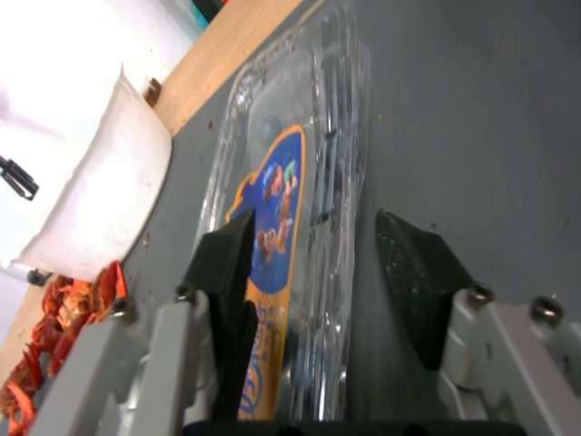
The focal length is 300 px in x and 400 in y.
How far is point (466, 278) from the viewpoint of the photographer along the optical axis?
0.085 m

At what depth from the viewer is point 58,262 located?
316 mm

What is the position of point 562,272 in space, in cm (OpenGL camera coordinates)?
(8.9, -1.2, -9.5)

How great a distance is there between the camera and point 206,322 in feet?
0.264

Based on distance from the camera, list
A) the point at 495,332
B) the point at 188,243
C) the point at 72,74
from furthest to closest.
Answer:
the point at 72,74
the point at 188,243
the point at 495,332

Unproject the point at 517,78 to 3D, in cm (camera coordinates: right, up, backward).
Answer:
(10.2, 4.9, -12.9)

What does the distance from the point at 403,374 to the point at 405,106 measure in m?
0.109

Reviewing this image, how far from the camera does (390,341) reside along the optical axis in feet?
0.403

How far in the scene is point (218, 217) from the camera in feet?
0.746

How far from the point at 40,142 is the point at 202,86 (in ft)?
1.784

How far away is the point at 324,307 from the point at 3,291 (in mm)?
1192

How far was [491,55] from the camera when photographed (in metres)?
0.142

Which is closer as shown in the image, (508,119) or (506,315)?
(506,315)

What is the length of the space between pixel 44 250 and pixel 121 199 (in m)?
0.080

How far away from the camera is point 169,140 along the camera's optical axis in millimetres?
391

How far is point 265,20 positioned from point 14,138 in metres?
0.698

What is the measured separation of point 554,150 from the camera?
0.110 metres

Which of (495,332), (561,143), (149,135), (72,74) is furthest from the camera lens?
(72,74)

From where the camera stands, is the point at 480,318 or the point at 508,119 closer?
the point at 480,318

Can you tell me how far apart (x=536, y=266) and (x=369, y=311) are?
61mm

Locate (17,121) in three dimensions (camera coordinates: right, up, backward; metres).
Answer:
(-0.620, 0.172, -0.653)

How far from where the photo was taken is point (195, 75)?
0.461 meters

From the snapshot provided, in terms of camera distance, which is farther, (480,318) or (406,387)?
(406,387)
